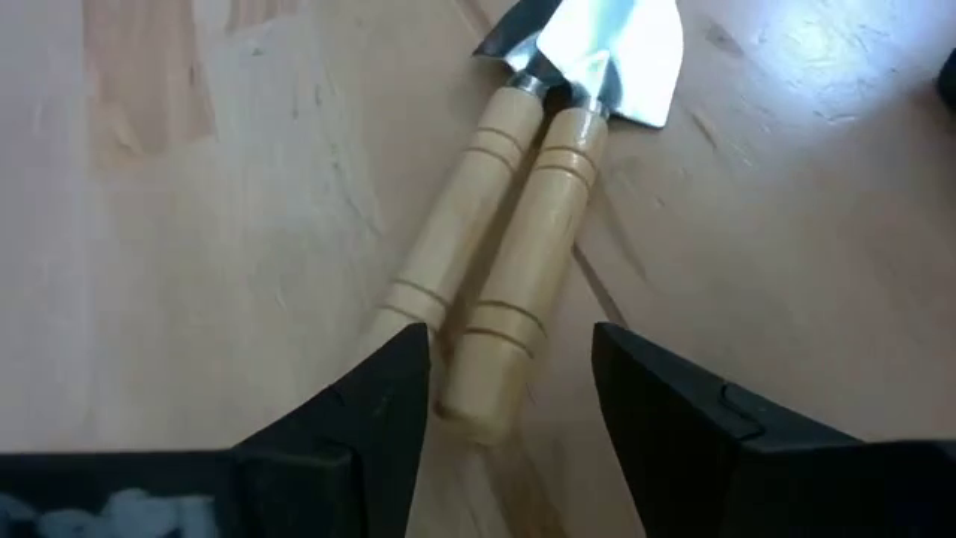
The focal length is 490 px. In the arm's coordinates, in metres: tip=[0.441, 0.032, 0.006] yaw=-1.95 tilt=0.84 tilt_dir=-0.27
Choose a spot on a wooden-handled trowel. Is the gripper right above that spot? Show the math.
Wooden-handled trowel: pixel (608, 39)
Spot straight below the gripper: (523, 355)
Error right in the picture ≈ 0.032 m
Error up in the picture ≈ 0.101 m
Picture right, in the arm's axes = (cos(yaw), sin(yaw)) = (cos(-1.95), sin(-1.95)) = (-0.370, -0.929)
Picture up, in the arm's axes = (-sin(yaw), cos(yaw)) = (0.929, -0.370)
Move = error right · picture right + error up · picture up = 0.032 · (-0.370, -0.929) + 0.101 · (0.929, -0.370) = (0.082, -0.067) m
Goal = tip + move = (0.441, 0.032) + (0.082, -0.067) = (0.523, -0.035) m
Distance to move = √(0.082² + (-0.067)²) = 0.106 m
Lined up (within 0.02 m)? 0.106 ≥ 0.02, so no
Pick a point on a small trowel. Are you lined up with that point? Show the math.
Small trowel: pixel (420, 298)
Spot straight below the gripper: (523, 355)
Error right in the picture ≈ -0.025 m
Error up in the picture ≈ 0.016 m
Picture right, in the arm's axes = (cos(yaw), sin(yaw)) = (cos(-1.95), sin(-1.95)) = (-0.370, -0.929)
Picture up, in the arm's axes = (-sin(yaw), cos(yaw)) = (0.929, -0.370)
Move = error right · picture right + error up · picture up = -0.025 · (-0.370, -0.929) + 0.016 · (0.929, -0.370) = (0.024, 0.017) m
Goal = tip + move = (0.441, 0.032) + (0.024, 0.017) = (0.465, 0.049) m
Distance to move = √(0.024² + 0.017²) = 0.029 m
Lined up (within 0.02 m)? 0.029 ≥ 0.02, so no
